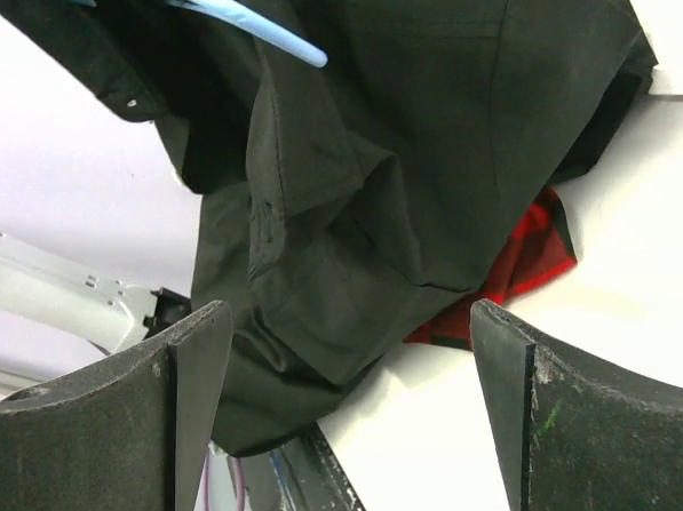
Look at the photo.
Estimate the camera's range to point 86,397. Answer in a sentence.
By my estimate, point 86,397 is 73 millimetres from the camera.
From where this photo was taken, how far away is the shirt near 438,119? Answer in a sentence.
The shirt near 438,119 has a depth from the camera of 231 millimetres.
closest to cam between point 572,340 and point 276,226? Answer in a sentence.
When point 572,340 and point 276,226 are compared by distance to the camera, the closer is point 276,226.
which is deeper the red-and-black plaid cloth near 518,268 or point 391,205
Answer in a sentence.
Between the red-and-black plaid cloth near 518,268 and point 391,205, the more distant from the lens is the red-and-black plaid cloth near 518,268.
So is point 343,177 further from the camera than 90 millimetres, would you say? Answer yes or no.
Yes.
What depth would a depth sensor at the camera report for point 525,95? Tell me briefly.
Point 525,95 lies at roughly 221 millimetres from the camera.
i need the depth for point 110,31
Answer in a sentence.
Seen from the camera, point 110,31 lies at a depth of 226 millimetres.
In three-dimensional space, how far apart are the red-and-black plaid cloth near 518,268 and the shirt near 438,119? Answer in a sentence.
The shirt near 438,119 lies at a distance from the red-and-black plaid cloth near 518,268 of about 115 millimetres.
